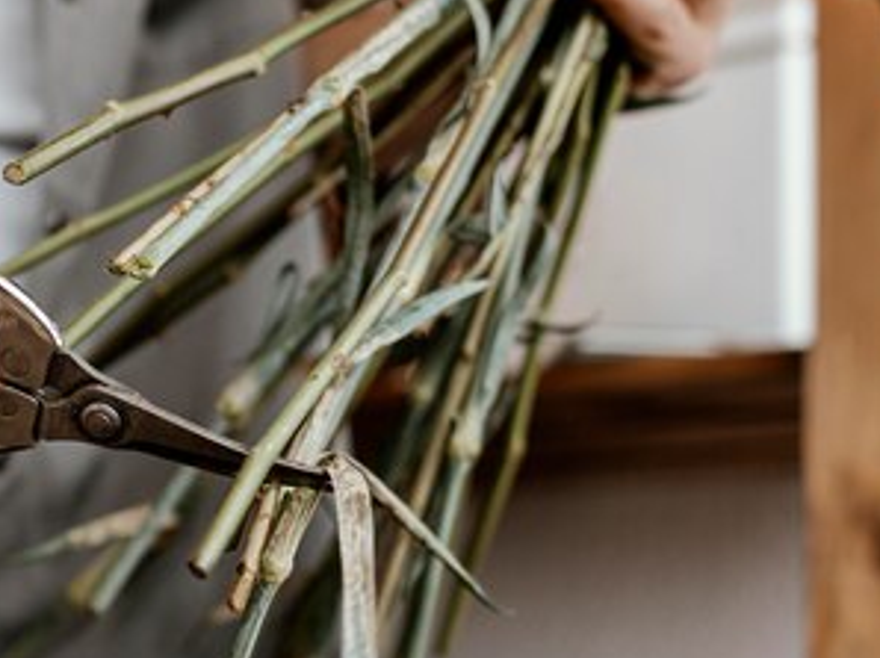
Camera-to-pruning shears at 57,385 range?
=> 0.532 metres
Estimate how far from the lens the green leaf at 420,532 is.
=> 0.524 metres
Find the distance between the surface at 683,48 and the camera.
=> 0.682 metres
Of the two, the surface at 612,25 and the surface at 169,146, which one is farther back?
=> the surface at 169,146
